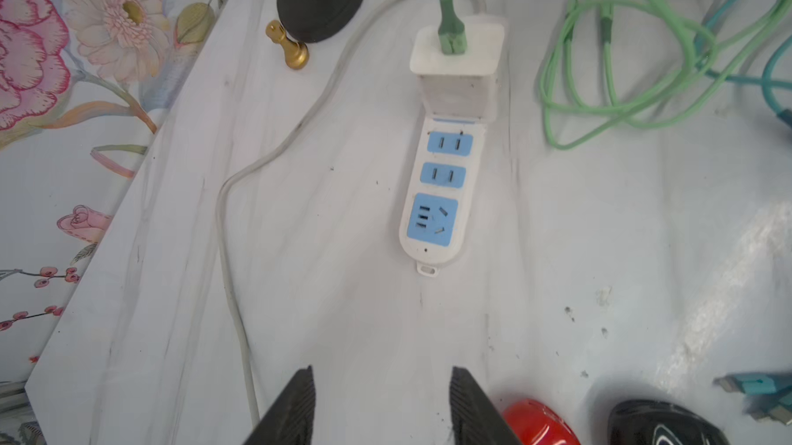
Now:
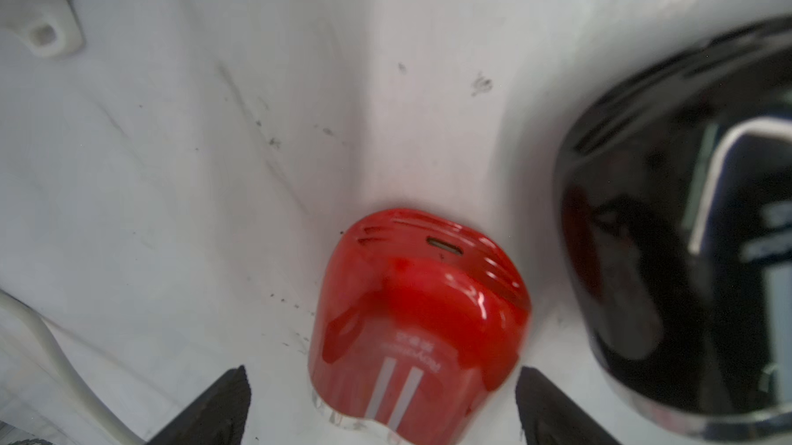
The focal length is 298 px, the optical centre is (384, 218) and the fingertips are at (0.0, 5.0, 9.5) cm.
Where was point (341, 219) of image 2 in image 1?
[513, 392]
